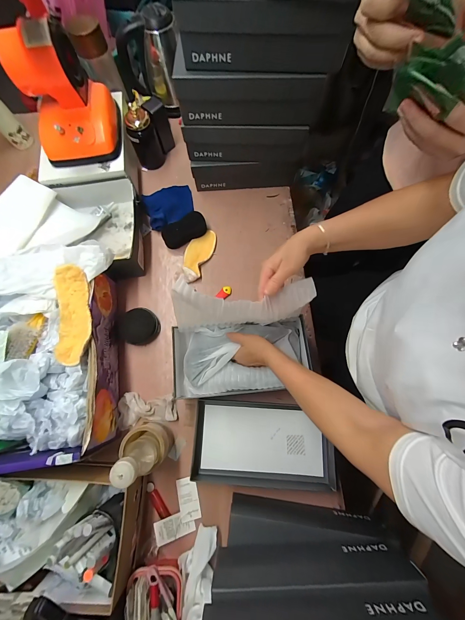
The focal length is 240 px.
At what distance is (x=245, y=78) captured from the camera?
1.556ft

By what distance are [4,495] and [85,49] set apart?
1.01m

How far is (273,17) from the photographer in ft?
1.28

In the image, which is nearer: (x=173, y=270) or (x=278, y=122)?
(x=278, y=122)

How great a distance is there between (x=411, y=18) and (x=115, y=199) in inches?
27.64

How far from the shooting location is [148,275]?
0.68 metres

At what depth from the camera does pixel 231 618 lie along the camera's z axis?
0.30 m

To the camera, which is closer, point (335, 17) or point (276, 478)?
point (335, 17)

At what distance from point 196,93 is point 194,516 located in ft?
2.89

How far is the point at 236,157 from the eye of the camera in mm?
639

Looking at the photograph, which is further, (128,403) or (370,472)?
(128,403)

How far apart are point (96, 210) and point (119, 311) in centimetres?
29.9

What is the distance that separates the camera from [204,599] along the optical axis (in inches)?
17.46

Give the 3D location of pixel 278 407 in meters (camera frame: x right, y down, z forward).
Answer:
(0.110, 0.230, 0.573)

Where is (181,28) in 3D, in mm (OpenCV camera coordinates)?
(-87, -481, 414)

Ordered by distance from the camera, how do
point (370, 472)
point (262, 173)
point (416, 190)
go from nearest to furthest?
point (370, 472) < point (416, 190) < point (262, 173)

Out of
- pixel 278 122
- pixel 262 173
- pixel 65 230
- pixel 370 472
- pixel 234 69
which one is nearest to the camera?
pixel 370 472

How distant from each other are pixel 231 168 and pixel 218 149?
0.214 feet

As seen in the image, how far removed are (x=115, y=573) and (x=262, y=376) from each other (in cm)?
42.8

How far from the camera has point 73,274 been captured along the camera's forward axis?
19.85 inches

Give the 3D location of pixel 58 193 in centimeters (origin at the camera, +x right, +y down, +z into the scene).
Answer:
(-47.1, -31.6, 65.7)

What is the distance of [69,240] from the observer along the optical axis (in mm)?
630

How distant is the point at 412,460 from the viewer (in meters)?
0.23
